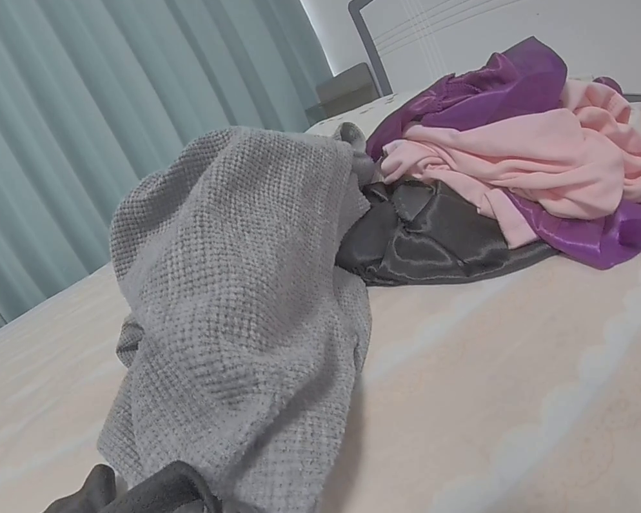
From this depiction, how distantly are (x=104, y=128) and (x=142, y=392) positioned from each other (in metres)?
1.34

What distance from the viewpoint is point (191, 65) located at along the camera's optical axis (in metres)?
1.19

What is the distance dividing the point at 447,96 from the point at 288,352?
233 mm

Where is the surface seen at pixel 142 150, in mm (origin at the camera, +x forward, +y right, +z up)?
(1159, -642, 434)

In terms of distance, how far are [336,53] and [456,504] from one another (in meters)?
1.65

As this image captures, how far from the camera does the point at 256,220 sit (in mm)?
148

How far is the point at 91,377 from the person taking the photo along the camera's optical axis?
0.23 metres

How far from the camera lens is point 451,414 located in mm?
127

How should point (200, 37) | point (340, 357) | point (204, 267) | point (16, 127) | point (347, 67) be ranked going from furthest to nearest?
point (347, 67) → point (200, 37) → point (16, 127) → point (340, 357) → point (204, 267)

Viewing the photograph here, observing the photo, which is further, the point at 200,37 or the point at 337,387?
the point at 200,37

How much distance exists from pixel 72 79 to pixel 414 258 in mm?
1390

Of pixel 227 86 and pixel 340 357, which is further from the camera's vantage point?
pixel 227 86

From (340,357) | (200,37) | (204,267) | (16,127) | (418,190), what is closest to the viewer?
(204,267)

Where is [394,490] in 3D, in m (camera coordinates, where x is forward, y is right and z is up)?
(0.101, 0.030, -0.077)

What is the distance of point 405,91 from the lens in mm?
1110

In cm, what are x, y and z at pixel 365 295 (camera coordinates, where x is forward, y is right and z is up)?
(22.4, 3.0, -2.5)

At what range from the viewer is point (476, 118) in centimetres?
23.6

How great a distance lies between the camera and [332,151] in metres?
0.21

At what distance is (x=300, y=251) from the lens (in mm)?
159

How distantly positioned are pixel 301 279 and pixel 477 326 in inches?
3.78

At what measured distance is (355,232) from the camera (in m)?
0.24

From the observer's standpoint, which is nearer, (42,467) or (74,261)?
(42,467)

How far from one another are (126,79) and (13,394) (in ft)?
4.08
